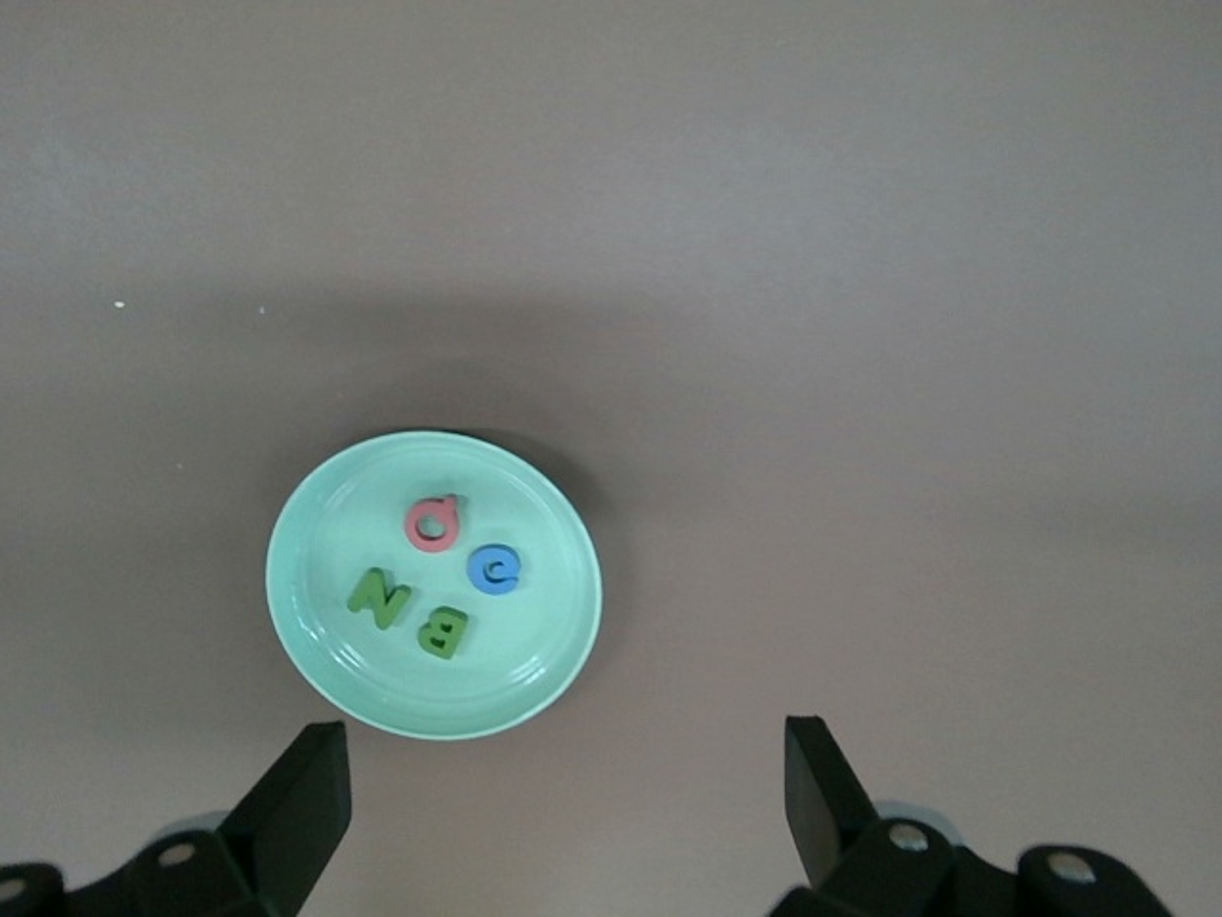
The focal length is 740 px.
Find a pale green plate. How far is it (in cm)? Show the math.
Location: (527, 639)
Opposite edges: (268, 585), (600, 585)
Size in pixels = 600 - 268 = 332 px
Physical size ≈ 19.7 cm
Depth = focal length × physical size / size in pixels = 740 × 19.7 / 332 = 43.9 cm
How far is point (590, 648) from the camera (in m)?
0.474
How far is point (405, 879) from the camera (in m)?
0.520
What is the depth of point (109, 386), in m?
0.430
